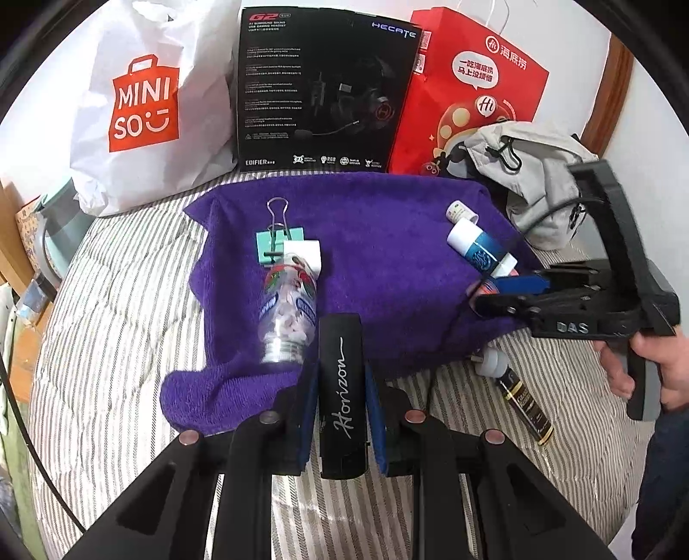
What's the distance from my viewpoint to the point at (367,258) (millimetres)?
Approx. 240 millimetres.
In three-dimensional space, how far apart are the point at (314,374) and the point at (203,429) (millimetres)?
Approx. 79 millimetres.
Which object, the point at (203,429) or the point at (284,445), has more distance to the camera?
The point at (203,429).
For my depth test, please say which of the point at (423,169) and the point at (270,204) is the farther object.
The point at (423,169).
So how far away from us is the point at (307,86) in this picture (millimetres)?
Approx. 234 millimetres.
